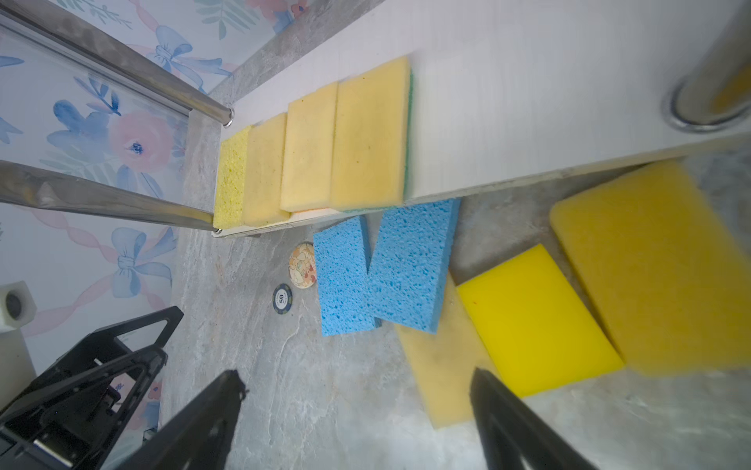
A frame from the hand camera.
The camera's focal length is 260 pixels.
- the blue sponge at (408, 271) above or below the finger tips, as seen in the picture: Above
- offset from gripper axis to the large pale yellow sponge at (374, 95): 1.9 centimetres to the right, then 8.6 centimetres up
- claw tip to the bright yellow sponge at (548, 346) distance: 16.3 centimetres
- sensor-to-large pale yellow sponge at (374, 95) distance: 22.7 centimetres
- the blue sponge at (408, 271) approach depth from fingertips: 13.6 centimetres
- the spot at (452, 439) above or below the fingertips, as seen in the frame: Below
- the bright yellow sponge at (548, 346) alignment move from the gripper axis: 13.6 centimetres to the right, then 5.9 centimetres down
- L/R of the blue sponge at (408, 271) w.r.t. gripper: Right
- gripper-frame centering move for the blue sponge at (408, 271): 5.0 centimetres to the right, then 4.7 centimetres down
